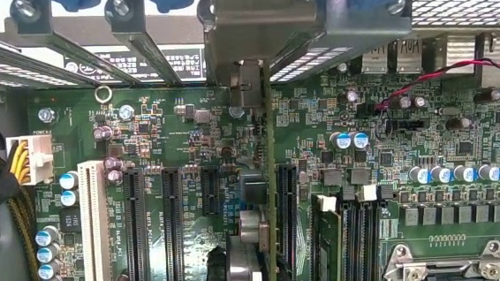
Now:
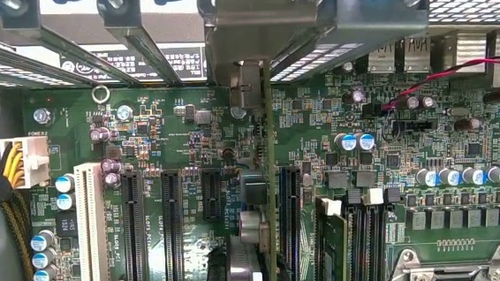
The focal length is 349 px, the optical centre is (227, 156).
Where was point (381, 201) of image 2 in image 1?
[374, 197]
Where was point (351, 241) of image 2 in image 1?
[345, 237]
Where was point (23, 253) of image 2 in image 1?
[28, 248]
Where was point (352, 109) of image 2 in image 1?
[346, 108]
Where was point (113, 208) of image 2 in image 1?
[115, 205]
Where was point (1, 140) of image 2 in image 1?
[7, 139]
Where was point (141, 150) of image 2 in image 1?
[143, 148]
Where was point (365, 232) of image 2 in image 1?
[359, 228]
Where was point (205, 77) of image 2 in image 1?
[204, 77]
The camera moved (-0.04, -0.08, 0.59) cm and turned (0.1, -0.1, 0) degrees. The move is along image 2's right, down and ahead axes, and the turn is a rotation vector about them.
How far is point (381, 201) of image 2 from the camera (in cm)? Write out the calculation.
Same point in image 1: (374, 197)
Lens distortion: small
With the camera's turn undone = (374, 197) rotated by (-0.1, 0.1, 0) degrees = (375, 198)
Shift in x = 375 - 381 = -6 px, too small to triangulate
Estimated depth ~ 16.9 cm
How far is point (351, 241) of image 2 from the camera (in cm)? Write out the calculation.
Same point in image 1: (345, 237)
Lens distortion: small
With the camera's turn undone = (345, 237) rotated by (-0.1, 0.1, 0) degrees = (346, 238)
Shift in x = 346 - 351 = -5 px, too small to triangulate
Estimated depth ~ 18.7 cm
